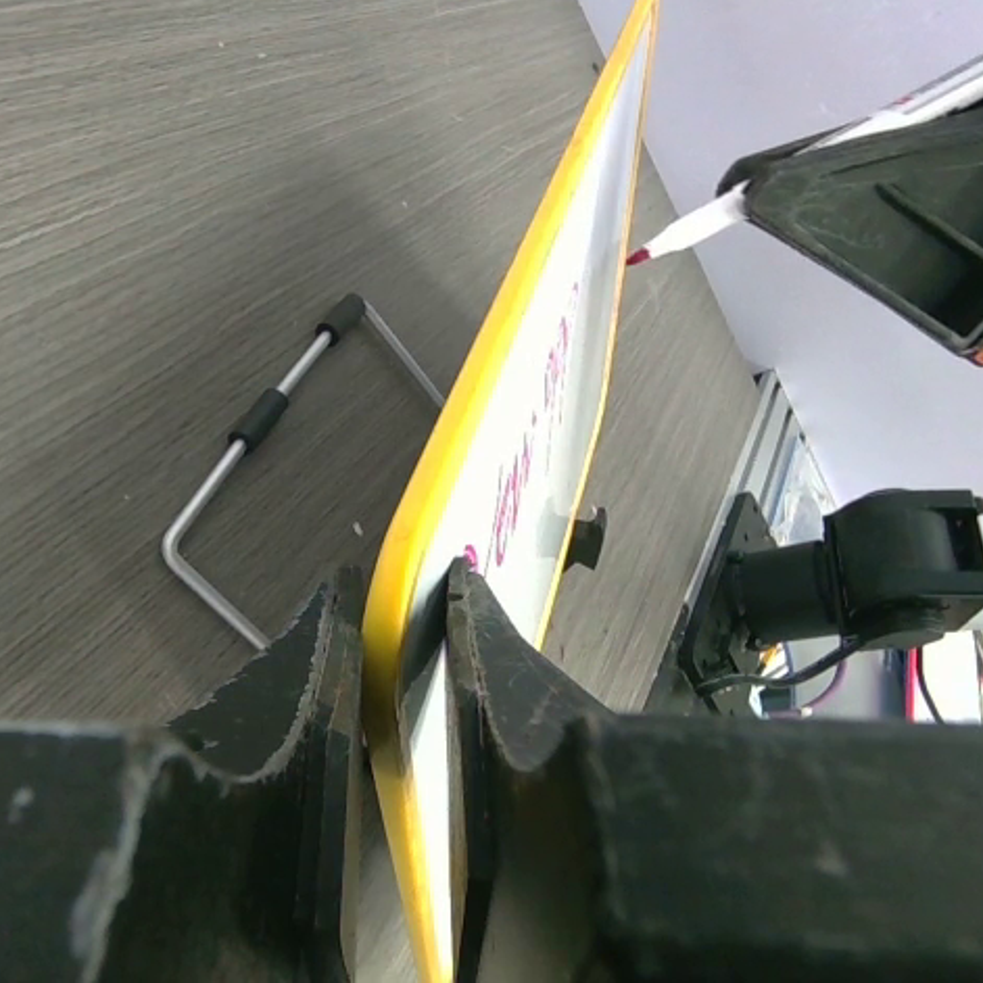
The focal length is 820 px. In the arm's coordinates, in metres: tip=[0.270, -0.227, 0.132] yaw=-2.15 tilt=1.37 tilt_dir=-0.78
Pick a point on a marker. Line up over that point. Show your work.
Marker: at (712, 216)
Going straight down, the gripper lands at: (96, 676)
Offset right in the picture ≈ 0.089 m
Offset up in the picture ≈ 0.120 m
Picture right, in the arm's axes = (cos(yaw), sin(yaw)) = (cos(-2.15), sin(-2.15)) = (-0.547, -0.837)
Picture up, in the arm's axes = (-sin(yaw), cos(yaw)) = (0.837, -0.547)
Move = offset right · picture right + offset up · picture up = 0.089 · (-0.547, -0.837) + 0.120 · (0.837, -0.547) = (0.052, -0.140) m
New position = tip + move = (0.270, -0.227) + (0.052, -0.140) = (0.322, -0.367) m
Distance to move = √(0.052² + (-0.140)²) = 0.149 m
Lined up before the move (within 0.02 m)? 0.149 ≥ 0.02, so no
